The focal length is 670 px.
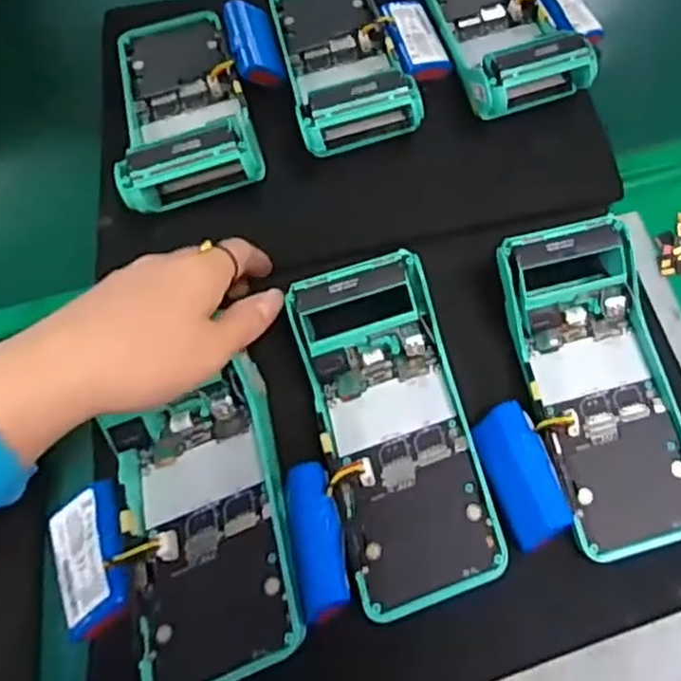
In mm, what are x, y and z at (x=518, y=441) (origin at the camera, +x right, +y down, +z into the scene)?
(96, 51, 364)

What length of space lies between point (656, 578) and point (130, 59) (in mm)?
474

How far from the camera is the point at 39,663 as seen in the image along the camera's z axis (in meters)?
0.426

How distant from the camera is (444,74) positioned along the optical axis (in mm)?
456

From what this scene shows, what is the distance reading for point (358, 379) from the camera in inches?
16.16

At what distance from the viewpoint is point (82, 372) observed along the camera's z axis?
0.324 metres

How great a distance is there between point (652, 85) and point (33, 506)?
51.3 centimetres

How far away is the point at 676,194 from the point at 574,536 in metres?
0.238

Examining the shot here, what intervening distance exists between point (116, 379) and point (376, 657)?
0.563 feet

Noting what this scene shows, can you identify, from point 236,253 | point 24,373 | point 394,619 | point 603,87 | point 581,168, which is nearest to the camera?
point 24,373

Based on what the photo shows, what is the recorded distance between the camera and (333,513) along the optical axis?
1.195ft

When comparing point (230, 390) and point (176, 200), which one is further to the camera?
point (176, 200)

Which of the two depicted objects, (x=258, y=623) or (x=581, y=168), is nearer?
(x=258, y=623)

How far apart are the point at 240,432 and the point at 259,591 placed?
83 mm

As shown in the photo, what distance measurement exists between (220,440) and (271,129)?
0.207 meters

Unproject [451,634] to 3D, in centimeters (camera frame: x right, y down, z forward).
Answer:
(5.6, 13.2, 34.7)

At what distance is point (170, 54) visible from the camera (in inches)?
19.56

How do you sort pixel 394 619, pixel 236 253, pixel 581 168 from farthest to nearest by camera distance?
pixel 581 168 → pixel 236 253 → pixel 394 619

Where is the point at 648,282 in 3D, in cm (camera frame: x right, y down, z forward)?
(20.1, -3.6, 41.3)

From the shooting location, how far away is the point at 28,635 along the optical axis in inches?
17.05

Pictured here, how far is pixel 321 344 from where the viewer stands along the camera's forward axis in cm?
38.1

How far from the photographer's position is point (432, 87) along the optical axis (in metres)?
0.456

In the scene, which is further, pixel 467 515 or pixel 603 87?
pixel 603 87
